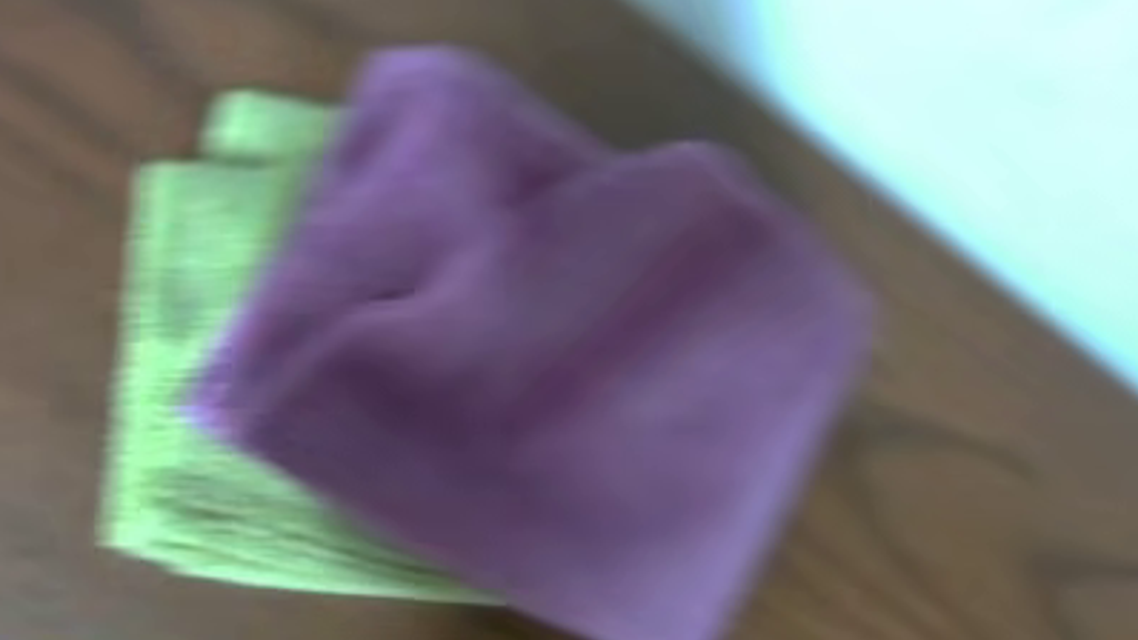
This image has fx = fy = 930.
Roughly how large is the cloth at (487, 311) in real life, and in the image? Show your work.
Actual size ~ 14.5 cm
Edge pixels: (301, 215), (804, 475)
Apparent size = sqrt((804 - 301)**2 + (475 - 215)**2) = 566 px
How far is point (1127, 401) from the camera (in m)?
0.43
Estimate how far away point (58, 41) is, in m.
0.24
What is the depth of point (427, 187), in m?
0.19
